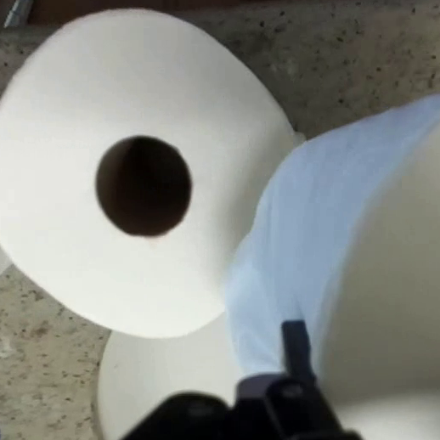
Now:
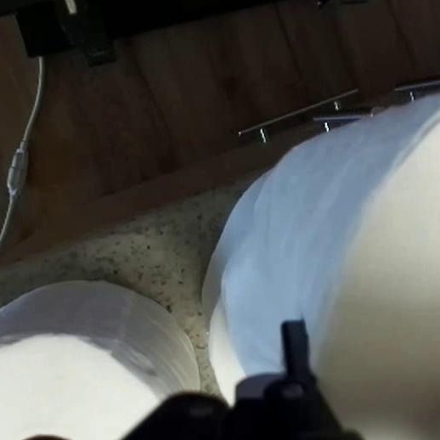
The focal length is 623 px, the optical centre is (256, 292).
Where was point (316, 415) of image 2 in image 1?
on the gripper
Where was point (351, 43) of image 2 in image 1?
out of view
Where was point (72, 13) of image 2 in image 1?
out of view
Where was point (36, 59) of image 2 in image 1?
out of view
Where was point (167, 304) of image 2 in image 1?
hidden
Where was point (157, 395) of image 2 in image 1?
out of view
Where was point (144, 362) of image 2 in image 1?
out of view
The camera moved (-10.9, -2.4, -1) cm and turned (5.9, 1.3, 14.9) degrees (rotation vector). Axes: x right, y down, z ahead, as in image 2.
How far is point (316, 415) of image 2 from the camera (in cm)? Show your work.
Same point in image 1: it moves with the camera, so can't triangulate
Estimated depth ~ 11.5 cm
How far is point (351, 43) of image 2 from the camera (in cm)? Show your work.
Same point in image 1: out of view, so can't triangulate
Estimated depth ~ 119.2 cm
